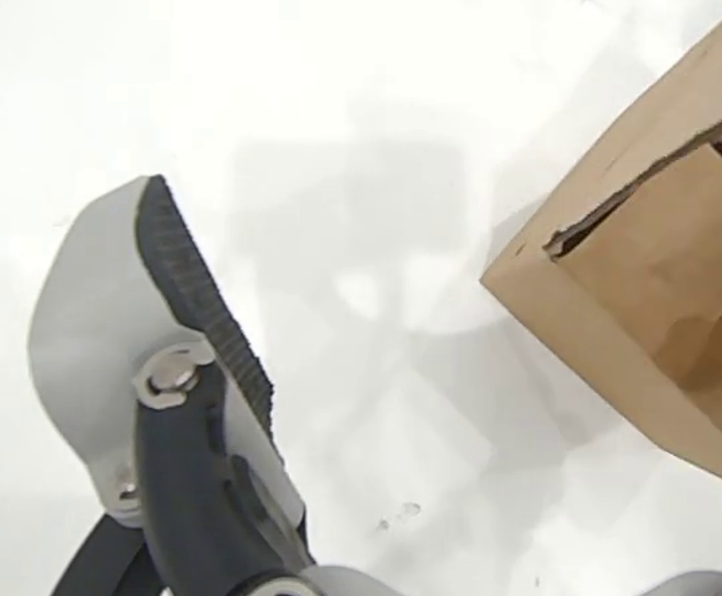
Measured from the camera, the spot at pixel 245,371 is 10.2 centimetres away.
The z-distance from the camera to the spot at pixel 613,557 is 19.7 centimetres.
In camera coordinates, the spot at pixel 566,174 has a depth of 20.1 centimetres.
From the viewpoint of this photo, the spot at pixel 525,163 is 20.3 centimetres away.
